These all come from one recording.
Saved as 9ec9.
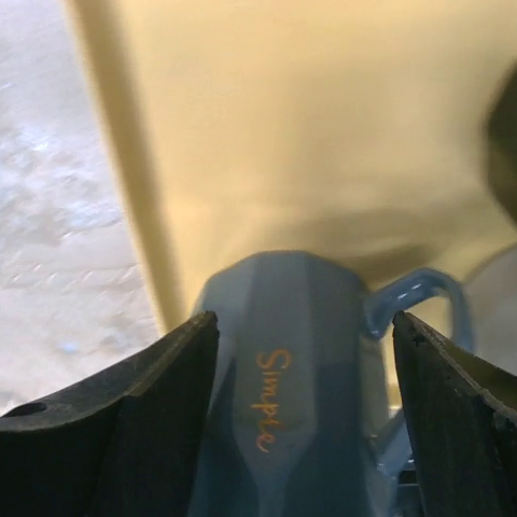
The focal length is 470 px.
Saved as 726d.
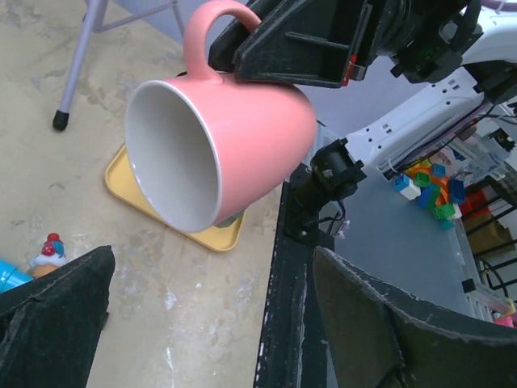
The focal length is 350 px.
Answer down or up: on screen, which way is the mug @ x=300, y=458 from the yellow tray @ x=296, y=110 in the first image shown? down
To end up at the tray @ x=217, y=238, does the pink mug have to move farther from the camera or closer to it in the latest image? farther
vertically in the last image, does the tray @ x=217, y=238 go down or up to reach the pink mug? up
